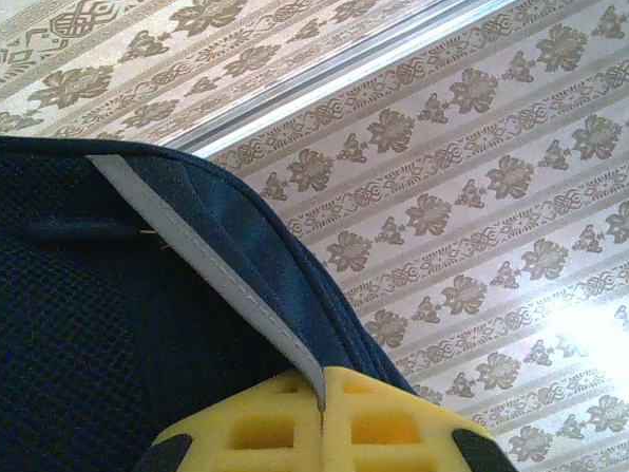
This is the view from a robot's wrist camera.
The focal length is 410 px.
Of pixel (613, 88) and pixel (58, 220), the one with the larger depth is pixel (613, 88).
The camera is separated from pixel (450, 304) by 66 cm.
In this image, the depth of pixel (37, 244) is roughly 11 cm.
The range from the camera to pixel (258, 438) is 7 cm.
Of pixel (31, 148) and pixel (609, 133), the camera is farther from pixel (609, 133).
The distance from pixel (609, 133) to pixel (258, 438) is 72 cm.
